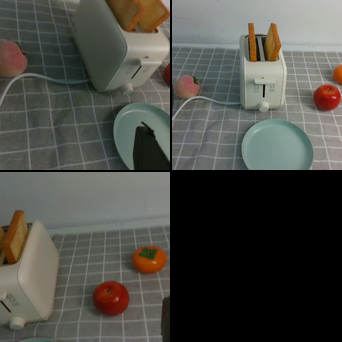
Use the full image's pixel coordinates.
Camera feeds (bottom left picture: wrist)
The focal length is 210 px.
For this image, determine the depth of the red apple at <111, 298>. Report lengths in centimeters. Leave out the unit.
43.6
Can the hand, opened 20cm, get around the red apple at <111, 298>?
yes
